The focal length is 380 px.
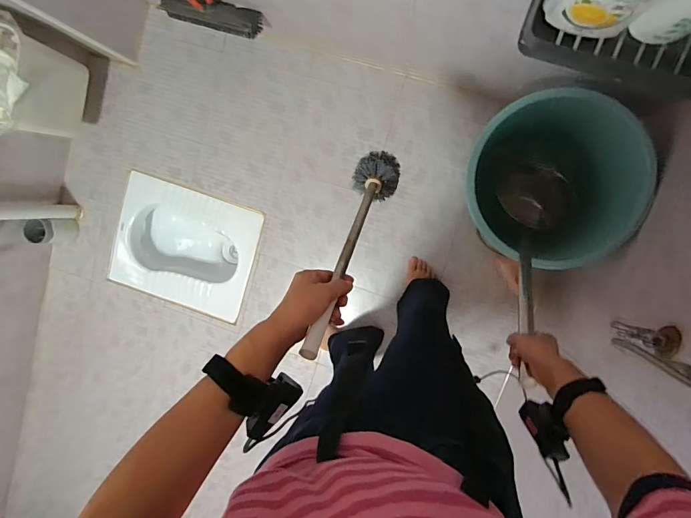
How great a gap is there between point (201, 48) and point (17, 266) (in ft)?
2.973

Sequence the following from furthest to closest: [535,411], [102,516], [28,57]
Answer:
[28,57] → [535,411] → [102,516]

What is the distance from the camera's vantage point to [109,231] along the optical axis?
4.354 ft

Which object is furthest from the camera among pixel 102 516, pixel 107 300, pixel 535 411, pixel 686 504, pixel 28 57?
pixel 107 300

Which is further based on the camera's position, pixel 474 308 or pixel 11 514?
pixel 11 514

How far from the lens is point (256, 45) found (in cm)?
114.2

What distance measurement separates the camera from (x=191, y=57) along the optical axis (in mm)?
1210

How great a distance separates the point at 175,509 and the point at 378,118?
1.092m

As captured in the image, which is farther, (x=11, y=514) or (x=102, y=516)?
(x=11, y=514)

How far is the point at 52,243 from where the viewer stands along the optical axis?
1304 millimetres

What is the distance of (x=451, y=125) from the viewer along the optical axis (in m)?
1.147

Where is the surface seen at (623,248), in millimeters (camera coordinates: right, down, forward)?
(607, -23, 829)

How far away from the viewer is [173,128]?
126.0 cm

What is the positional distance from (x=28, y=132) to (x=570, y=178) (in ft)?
4.549

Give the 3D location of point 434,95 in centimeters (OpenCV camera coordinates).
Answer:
(26.6, -48.6, 113.0)

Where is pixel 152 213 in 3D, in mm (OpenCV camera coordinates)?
(-688, -163, 1355)

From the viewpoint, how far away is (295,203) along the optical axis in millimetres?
1233

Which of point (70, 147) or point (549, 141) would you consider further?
point (70, 147)

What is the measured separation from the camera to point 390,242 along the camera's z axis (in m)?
1.216

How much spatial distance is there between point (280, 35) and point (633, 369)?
46.35 inches

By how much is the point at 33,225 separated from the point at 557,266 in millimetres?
1533

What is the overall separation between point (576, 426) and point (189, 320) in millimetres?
1195

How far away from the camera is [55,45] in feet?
3.698
